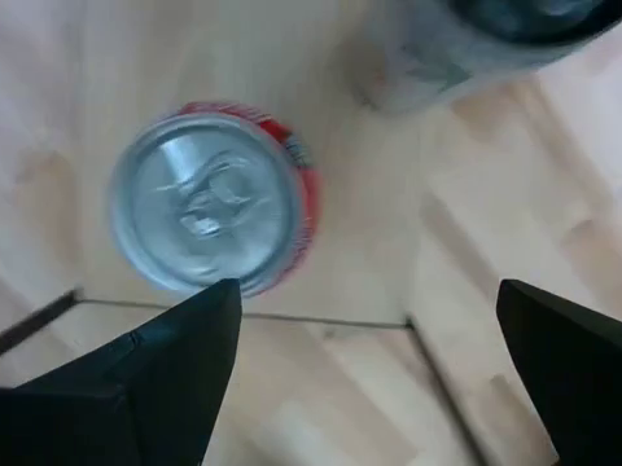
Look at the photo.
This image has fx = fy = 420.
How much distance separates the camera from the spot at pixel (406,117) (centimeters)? 23.6 cm.
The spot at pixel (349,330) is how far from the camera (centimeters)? 30.8 cm.
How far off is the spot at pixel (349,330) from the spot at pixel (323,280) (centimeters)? 7.2 cm.
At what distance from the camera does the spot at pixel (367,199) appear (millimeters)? 245 mm.
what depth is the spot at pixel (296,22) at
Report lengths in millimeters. 228 mm.
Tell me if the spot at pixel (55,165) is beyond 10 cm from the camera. Yes.
